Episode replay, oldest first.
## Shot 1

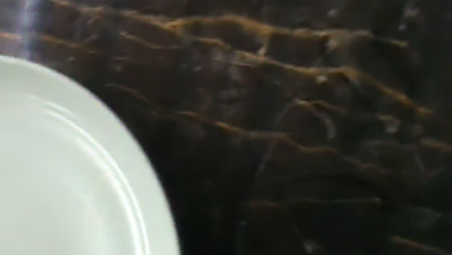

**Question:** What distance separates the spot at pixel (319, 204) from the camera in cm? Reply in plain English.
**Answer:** The camera is separated from the spot at pixel (319, 204) by 30.1 centimeters.

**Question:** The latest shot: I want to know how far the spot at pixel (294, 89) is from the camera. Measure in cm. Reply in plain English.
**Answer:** Seen from the camera, the spot at pixel (294, 89) lies at a depth of 30.2 centimeters.

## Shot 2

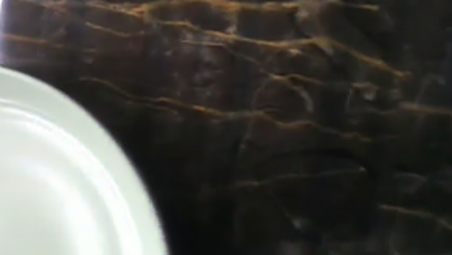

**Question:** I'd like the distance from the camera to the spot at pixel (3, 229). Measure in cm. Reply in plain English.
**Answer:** The distance between the camera and the spot at pixel (3, 229) comes out to 32.8 centimeters.

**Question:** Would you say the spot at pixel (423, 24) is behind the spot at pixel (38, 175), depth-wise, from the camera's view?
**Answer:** No

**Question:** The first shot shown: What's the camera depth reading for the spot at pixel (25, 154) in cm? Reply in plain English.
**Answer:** The camera depth at the spot at pixel (25, 154) is 32.8 centimeters.

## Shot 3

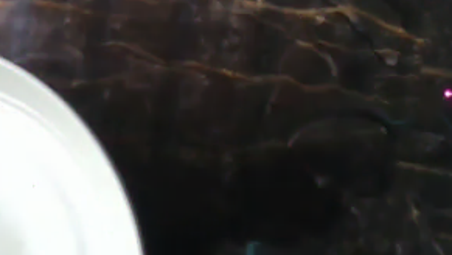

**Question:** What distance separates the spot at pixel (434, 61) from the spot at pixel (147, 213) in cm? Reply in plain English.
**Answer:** The distance from the spot at pixel (434, 61) to the spot at pixel (147, 213) is 14.2 centimeters.

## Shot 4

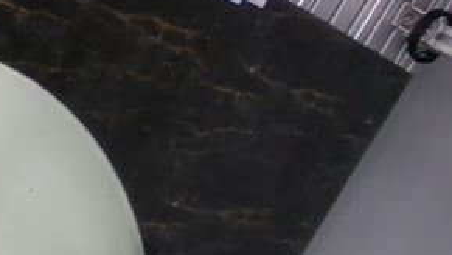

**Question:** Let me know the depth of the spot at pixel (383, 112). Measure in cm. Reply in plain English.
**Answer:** The depth of the spot at pixel (383, 112) is 87.7 centimeters.

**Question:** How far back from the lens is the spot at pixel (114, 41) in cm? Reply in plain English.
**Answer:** The camera is separated from the spot at pixel (114, 41) by 51.6 centimeters.

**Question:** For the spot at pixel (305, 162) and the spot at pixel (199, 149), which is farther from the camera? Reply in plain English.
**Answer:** Between the spot at pixel (305, 162) and the spot at pixel (199, 149), the one lying at greater depth is the spot at pixel (305, 162).

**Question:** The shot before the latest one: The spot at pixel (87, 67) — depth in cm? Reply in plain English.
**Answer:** The camera sees the spot at pixel (87, 67) at a depth of 32.5 centimeters.

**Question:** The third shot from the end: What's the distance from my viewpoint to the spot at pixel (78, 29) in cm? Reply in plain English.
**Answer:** Relative to the camera, the spot at pixel (78, 29) sits at a depth of 31.2 centimeters.

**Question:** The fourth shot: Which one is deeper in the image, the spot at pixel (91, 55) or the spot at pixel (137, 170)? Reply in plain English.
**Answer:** Looking at the spot at pixel (137, 170) and the spot at pixel (91, 55), the one further back is the spot at pixel (137, 170).

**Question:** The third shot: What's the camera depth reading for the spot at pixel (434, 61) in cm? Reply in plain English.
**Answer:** The depth of the spot at pixel (434, 61) is 30.1 centimeters.

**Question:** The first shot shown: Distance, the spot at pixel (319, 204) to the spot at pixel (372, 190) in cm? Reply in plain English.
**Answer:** Measured in 3D, the distance from the spot at pixel (319, 204) to the spot at pixel (372, 190) is 2.2 centimeters.

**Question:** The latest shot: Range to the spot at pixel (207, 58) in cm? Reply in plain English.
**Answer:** The spot at pixel (207, 58) lies at roughly 60.2 centimeters from the camera.

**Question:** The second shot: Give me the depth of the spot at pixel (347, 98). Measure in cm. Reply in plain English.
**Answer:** The range from the camera to the spot at pixel (347, 98) is 28.6 centimeters.

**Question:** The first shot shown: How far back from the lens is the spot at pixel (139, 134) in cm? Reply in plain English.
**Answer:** The camera is separated from the spot at pixel (139, 134) by 31.9 centimeters.

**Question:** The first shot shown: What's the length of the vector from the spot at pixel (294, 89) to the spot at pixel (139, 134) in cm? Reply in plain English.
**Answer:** As the crow flies, the spot at pixel (294, 89) to the spot at pixel (139, 134) is 7.3 centimeters.

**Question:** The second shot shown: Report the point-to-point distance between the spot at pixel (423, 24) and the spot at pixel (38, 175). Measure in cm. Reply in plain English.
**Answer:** The distance of the spot at pixel (423, 24) from the spot at pixel (38, 175) is about 17.9 centimeters.

